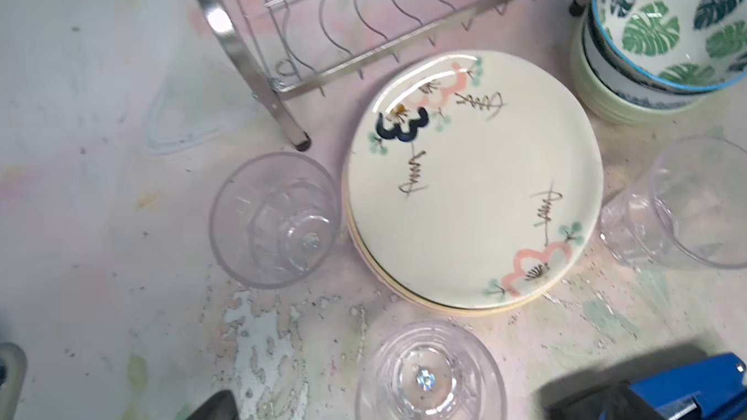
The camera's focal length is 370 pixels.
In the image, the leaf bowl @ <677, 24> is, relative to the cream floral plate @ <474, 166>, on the right.
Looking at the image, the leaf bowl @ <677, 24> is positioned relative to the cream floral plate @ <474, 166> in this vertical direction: up.
